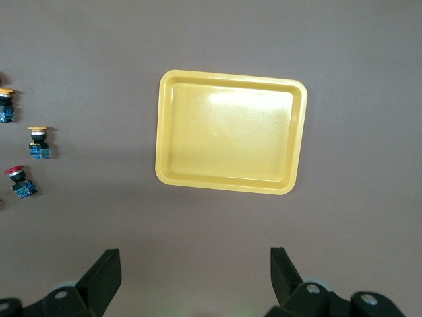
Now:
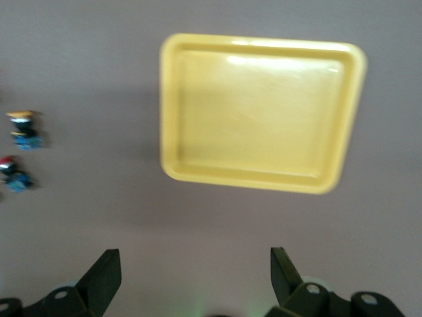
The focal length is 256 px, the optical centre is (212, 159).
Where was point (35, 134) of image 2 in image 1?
[46, 146]
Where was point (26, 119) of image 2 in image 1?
[42, 133]
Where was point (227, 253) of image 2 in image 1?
[208, 253]
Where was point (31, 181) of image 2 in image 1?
[36, 188]
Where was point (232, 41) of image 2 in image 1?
[213, 76]
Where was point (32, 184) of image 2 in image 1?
[36, 191]
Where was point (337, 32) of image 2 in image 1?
[287, 73]
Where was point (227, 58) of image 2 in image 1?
[209, 89]
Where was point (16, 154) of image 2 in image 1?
[26, 165]
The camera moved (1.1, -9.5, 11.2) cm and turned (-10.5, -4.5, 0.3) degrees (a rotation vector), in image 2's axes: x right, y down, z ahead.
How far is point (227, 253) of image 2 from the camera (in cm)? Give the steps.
Same point in image 1: (208, 253)
Lens distortion: small
Without the rotation = (208, 253) rotated by (10.5, 4.5, -0.3) degrees = (228, 203)
Disparity in y = 203 − 253 = -50 px
Pixels from centre = 203 − 159 = 44 px
Depth = (focal length × move down − pixels from centre × move ahead) ÷ disparity = (256 × (-9.5) − 44 × 11.2) ÷ (-50) = (-2432 − 492.8) ÷ (-50) = -2924.8 ÷ (-50) = 58.5 cm
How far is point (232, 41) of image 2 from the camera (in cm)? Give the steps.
Same point in image 1: (213, 76)
Lens distortion: small
Without the rotation = (213, 76) rotated by (10.5, 4.5, -0.3) degrees = (234, 20)
Disparity in y = 20 − 41 = -21 px
Pixels from centre = 20 − 159 = -139 px
Depth = (focal length × move down − pixels from centre × move ahead) ÷ disparity = (256 × (-9.5) − (-139) × 11.2) ÷ (-21) = (-2432 − (-1556.8)) ÷ (-21) = -875.2 ÷ (-21) = 41.7 cm
